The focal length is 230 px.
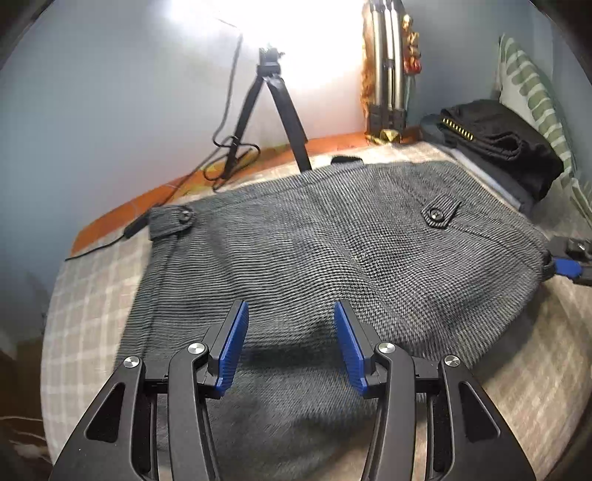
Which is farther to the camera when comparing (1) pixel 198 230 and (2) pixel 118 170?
(2) pixel 118 170

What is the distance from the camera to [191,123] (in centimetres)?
30.1

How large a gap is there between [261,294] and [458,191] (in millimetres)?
240

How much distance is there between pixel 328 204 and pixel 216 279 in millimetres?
125

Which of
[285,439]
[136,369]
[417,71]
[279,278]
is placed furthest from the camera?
[417,71]

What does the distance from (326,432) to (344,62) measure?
471 millimetres

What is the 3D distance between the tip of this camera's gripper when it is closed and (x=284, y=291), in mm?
21

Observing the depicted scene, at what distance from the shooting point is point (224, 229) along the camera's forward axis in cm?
20.1

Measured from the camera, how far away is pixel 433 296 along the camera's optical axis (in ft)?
0.46

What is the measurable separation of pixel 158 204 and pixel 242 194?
164 millimetres

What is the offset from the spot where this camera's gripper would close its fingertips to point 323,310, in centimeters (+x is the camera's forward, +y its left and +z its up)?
(0.4, -2.0, -0.5)

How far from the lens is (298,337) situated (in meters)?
0.13

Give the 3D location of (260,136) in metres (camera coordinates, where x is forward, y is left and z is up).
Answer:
(0.359, 0.055, 0.188)

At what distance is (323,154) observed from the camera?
0.34 metres

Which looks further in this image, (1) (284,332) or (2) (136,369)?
(1) (284,332)

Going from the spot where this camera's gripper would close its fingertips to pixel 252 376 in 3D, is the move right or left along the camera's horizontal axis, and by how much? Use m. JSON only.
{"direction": "left", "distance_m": 0.024}

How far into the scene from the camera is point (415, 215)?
0.20m

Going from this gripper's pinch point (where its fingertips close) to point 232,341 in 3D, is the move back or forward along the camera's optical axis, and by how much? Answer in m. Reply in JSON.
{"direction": "back", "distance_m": 0.045}

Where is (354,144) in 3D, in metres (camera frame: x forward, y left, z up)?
(0.364, -0.110, 0.178)

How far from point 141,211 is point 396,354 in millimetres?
381

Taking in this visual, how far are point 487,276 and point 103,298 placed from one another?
15.09 inches

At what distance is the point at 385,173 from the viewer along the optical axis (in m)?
0.23

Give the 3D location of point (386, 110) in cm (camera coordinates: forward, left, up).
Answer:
(33.0, -16.9, 24.2)

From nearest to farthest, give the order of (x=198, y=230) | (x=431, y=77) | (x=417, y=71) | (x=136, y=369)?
(x=136, y=369)
(x=198, y=230)
(x=417, y=71)
(x=431, y=77)

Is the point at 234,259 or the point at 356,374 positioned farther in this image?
the point at 234,259

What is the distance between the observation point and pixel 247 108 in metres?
0.26

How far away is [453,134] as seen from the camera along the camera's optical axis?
0.876ft
